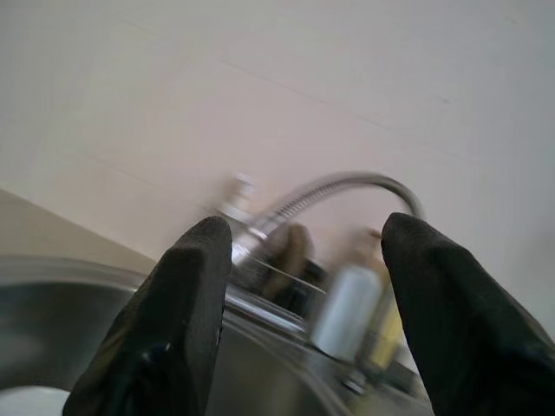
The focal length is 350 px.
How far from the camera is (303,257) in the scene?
1.678ft

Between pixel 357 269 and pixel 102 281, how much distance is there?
0.336 meters

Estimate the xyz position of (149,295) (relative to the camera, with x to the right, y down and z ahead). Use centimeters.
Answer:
(-2.3, 1.6, 6.1)

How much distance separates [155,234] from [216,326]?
520 millimetres

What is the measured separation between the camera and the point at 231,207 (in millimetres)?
549

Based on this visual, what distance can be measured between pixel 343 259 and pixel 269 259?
121 mm

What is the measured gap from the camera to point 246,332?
1.472 ft

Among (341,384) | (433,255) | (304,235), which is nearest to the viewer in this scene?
(433,255)

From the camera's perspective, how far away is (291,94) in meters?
0.574

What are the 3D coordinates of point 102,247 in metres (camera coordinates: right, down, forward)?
(-0.271, 0.067, 0.538)

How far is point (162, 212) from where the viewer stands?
0.562 meters

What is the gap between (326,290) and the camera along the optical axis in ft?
1.624

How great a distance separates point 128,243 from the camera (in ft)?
1.850

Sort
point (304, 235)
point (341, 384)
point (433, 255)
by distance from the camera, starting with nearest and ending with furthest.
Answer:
point (433, 255) < point (341, 384) < point (304, 235)

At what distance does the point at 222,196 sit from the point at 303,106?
0.648ft

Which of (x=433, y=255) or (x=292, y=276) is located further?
(x=292, y=276)

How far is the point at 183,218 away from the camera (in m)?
0.558

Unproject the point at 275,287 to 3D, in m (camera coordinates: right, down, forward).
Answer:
(-0.004, 0.115, 0.483)

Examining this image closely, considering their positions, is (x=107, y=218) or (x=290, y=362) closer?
(x=290, y=362)

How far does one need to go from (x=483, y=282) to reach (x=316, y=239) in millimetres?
486

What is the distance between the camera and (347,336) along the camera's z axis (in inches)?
18.15

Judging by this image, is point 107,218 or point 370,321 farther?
point 107,218

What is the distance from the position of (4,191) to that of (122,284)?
32.5 cm
